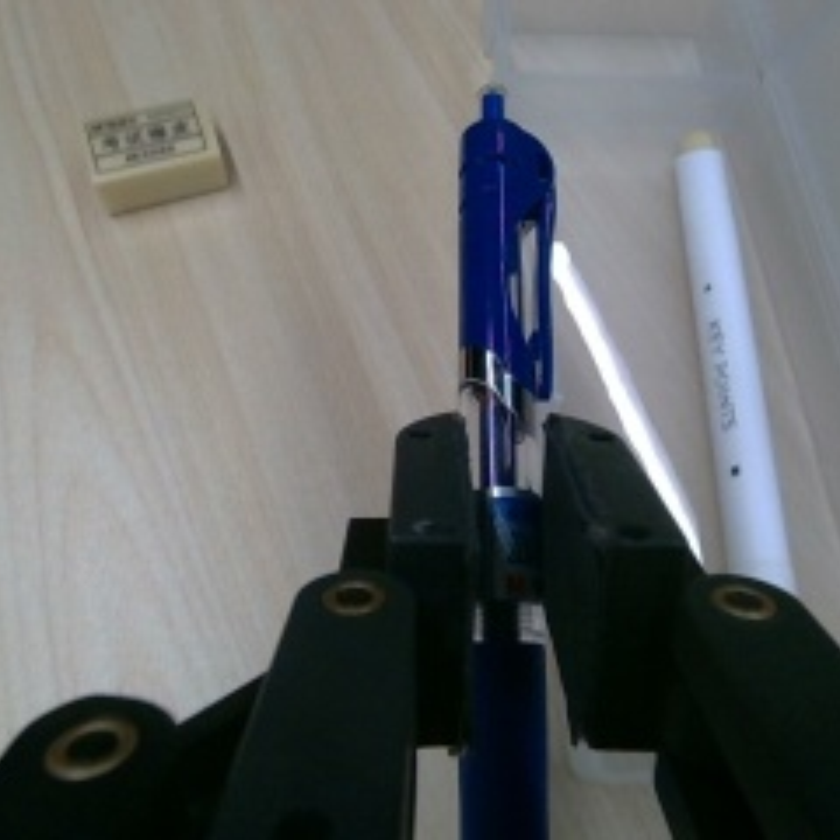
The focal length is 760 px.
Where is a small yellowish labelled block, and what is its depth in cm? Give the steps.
Pixel: (155, 162)
Edge pixels: (93, 170), (219, 138)
Size in pixels = √((219 - 93)² + (170 - 138)²) = 130 px
Actual size ≈ 3.1 cm
Depth = focal length · actual size / size in pixels = 760 · 3.1 / 130 = 18.1 cm
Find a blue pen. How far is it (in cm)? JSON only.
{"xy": [505, 176], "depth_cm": 11.1}
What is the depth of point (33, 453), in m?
0.166
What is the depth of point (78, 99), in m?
0.210
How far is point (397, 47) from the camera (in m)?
0.227
